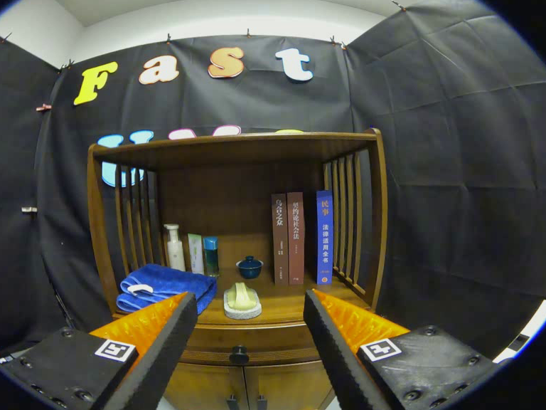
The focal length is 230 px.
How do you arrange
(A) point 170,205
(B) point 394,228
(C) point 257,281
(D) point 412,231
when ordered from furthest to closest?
(B) point 394,228
(D) point 412,231
(A) point 170,205
(C) point 257,281

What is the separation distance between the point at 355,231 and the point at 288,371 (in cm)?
39.3

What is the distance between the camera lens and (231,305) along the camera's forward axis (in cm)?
42.2

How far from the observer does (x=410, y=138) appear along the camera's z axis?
0.874 metres

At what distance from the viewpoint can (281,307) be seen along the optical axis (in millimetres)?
457

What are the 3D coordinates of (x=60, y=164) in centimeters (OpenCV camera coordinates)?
(-115.3, -25.2, 85.7)

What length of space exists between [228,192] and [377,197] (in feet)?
1.516

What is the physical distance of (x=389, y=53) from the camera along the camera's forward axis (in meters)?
0.859

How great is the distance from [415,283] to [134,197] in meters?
1.135

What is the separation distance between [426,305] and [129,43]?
233.4cm

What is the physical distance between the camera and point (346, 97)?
1156 millimetres

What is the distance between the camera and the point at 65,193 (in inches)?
34.53

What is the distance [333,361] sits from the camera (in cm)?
7.8

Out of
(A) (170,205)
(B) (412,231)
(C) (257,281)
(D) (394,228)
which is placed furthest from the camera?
(D) (394,228)

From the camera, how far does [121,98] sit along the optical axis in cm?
93.9

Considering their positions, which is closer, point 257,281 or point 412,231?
point 257,281

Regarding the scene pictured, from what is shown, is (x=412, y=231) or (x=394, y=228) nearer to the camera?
(x=412, y=231)

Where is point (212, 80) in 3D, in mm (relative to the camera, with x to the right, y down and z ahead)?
(-302, -758, 1035)

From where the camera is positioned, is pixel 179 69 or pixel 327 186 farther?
pixel 179 69

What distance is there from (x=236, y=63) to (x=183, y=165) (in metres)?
0.883

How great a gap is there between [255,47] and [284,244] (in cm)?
128.7

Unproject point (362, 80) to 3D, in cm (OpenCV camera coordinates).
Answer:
(53.3, -80.9, 108.9)

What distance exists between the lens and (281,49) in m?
1.099
